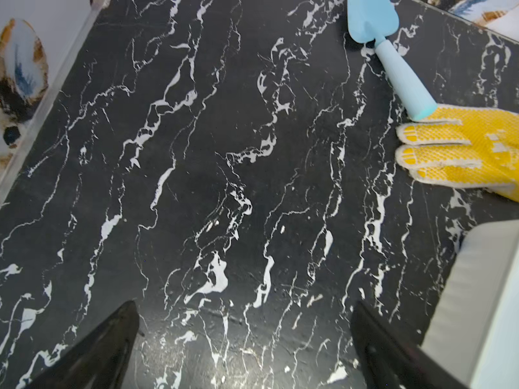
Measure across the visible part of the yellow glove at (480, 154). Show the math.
Physical span ~ 10.4 cm
Opposite edges: (475, 187), (489, 108)
Apparent span = sqrt((489 - 475)**2 + (187 - 108)**2) = 80 px
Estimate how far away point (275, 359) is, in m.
0.23
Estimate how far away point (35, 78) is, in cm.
24.7
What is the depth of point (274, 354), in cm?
22.7
